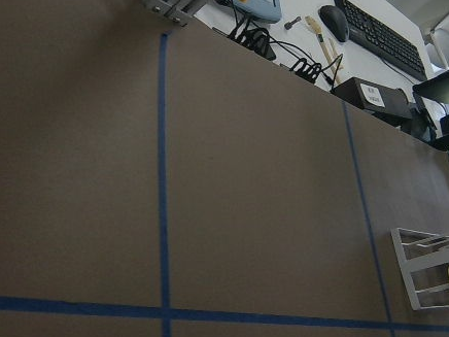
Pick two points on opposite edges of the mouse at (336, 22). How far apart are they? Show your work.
Physical size: about 9.8 cm
Edges: (323, 6), (348, 35)
Apparent size = sqrt((348 - 323)^2 + (35 - 6)^2) = 38 px
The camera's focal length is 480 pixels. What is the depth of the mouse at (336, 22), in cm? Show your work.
Distance from the camera = focal length * physical size / apparent size = 480 * 9.8 / 38 = 123.8 cm
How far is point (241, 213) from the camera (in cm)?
58.9
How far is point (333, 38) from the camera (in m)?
1.23
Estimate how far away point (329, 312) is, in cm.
62.4
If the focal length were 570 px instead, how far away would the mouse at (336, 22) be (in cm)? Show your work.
Distance from the camera = focal length * physical size / apparent size = 570 * 9.8 / 38 = 147.0 cm
